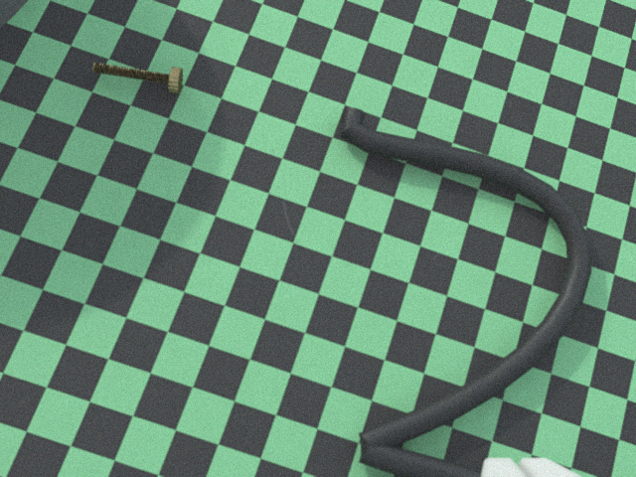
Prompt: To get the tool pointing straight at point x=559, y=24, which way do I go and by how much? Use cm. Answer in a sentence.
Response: Relative to where the gripper currently aims, point x=559, y=24 lies 3.3 cm to the right and 9.4 cm up.

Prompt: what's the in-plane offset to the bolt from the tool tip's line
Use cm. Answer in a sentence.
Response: For the TCP to aim directly at the bolt, the required in-plane correction is 8.9 cm to the left and 7.5 cm up.

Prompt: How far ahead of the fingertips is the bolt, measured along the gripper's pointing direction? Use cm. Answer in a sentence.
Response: Measured along the approach axis, the fingertips are short of the bolt by 9.1 cm.

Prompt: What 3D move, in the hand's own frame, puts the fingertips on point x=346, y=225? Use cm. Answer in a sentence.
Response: The displacement from the fingertips to point x=346, y=225 in the end-effector frame is 3.3 cm to the left, 3.3 cm up and 8.7 cm forward.

